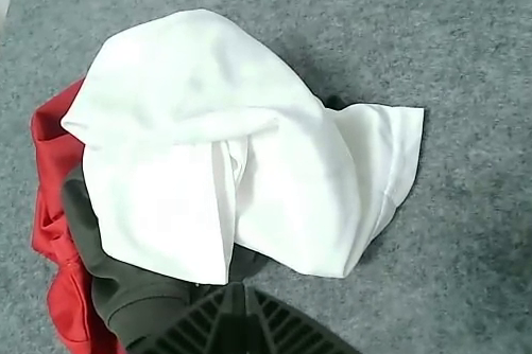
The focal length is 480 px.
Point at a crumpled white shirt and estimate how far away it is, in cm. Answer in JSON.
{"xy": [222, 152], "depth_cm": 25.4}
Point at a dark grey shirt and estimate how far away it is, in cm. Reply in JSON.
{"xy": [131, 284], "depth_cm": 26.1}
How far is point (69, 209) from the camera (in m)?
0.290
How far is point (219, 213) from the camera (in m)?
0.249
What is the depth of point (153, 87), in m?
0.255
